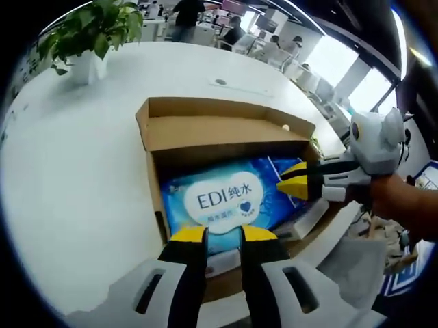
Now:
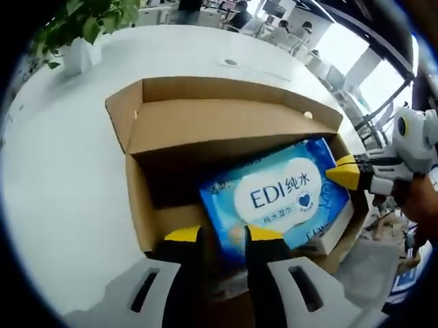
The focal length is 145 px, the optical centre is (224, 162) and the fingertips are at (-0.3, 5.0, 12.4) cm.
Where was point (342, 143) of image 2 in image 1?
[314, 149]
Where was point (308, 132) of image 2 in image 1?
[284, 140]
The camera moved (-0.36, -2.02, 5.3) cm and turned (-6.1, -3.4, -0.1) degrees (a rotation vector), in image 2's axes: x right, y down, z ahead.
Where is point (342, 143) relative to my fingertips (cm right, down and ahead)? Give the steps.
In image 1: (314, 149)
Lens distortion: too large to triangulate
Estimated depth ≈ 18.7 cm
Right of the camera ≈ 20.5 cm
Down from the camera ≈ -3.4 cm
Offset = (right, down, depth) - fingertips = (20.5, -3.4, 18.7) - (-0.3, 5.0, 12.4) = (20.8, -8.4, 6.3) cm
If I closed now, would that point be between the fingertips? no
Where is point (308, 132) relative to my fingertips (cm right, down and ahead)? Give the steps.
In image 1: (284, 140)
Lens distortion: too large to triangulate
Estimated depth ≈ 15.3 cm
Right of the camera ≈ 10.4 cm
Down from the camera ≈ -3.7 cm
Offset = (right, down, depth) - fingertips = (10.4, -3.7, 15.3) - (-0.3, 5.0, 12.4) = (10.7, -8.7, 2.9) cm
If I closed now, would that point be between the fingertips? no
